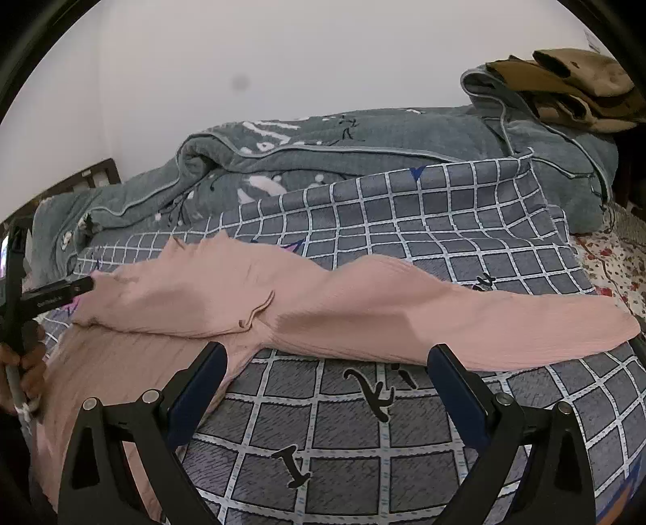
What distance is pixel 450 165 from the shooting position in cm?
29.4

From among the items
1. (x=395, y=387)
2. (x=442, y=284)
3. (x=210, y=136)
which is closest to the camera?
(x=395, y=387)

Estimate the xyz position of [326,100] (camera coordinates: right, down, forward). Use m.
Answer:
(-0.005, -0.525, 0.614)

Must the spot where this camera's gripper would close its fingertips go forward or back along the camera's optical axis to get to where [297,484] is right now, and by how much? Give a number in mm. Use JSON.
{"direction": "back", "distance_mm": 36}

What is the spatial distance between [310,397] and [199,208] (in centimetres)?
42.5

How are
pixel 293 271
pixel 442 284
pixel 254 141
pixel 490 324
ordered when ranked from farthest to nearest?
pixel 254 141, pixel 293 271, pixel 442 284, pixel 490 324

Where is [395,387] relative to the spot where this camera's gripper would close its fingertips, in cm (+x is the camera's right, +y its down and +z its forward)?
(4.1, 3.3, 1.0)

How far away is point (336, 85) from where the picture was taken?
1.910ft

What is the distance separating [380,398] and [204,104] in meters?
0.980

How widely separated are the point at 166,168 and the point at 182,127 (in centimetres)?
40.1

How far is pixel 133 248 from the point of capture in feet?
1.345

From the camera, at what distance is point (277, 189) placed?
0.400 meters

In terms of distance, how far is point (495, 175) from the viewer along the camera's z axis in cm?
27.9

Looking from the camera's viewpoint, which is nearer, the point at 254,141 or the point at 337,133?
the point at 337,133

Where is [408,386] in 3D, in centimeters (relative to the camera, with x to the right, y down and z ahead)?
(5.0, 6.9, 13.8)

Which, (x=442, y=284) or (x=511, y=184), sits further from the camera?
(x=511, y=184)

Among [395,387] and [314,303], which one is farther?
[314,303]

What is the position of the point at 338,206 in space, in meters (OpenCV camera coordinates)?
(0.016, -0.100, 0.355)

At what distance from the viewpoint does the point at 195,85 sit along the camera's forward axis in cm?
60.9

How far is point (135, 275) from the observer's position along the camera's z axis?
1.090ft

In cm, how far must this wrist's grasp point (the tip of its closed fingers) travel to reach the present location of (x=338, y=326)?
5.2

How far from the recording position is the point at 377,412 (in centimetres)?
12.6

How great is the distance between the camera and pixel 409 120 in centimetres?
39.1

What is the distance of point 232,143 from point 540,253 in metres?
0.552

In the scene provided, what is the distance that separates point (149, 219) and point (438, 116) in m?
0.650

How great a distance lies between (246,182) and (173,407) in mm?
417

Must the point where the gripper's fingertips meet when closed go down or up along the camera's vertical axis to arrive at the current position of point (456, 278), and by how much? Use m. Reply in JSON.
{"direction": "up", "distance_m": 0.033}
